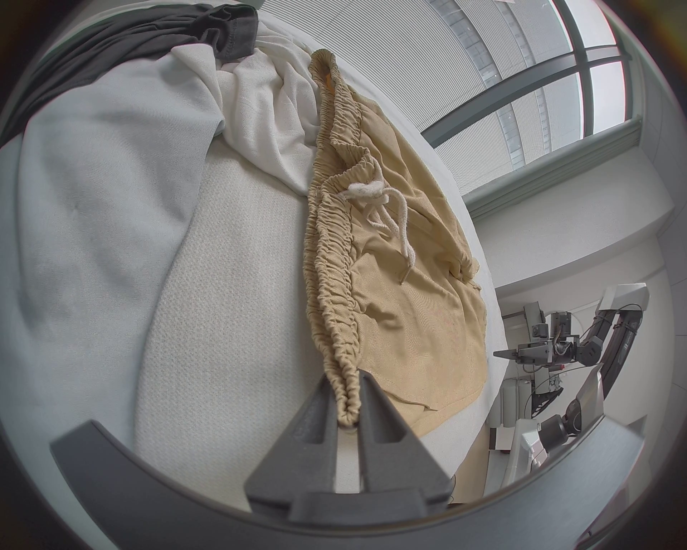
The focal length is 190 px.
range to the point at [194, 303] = 0.07 m.
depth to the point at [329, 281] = 0.10 m.
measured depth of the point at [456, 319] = 0.24 m.
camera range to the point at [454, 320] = 0.24 m.
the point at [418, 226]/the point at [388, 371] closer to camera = The point at [388, 371].
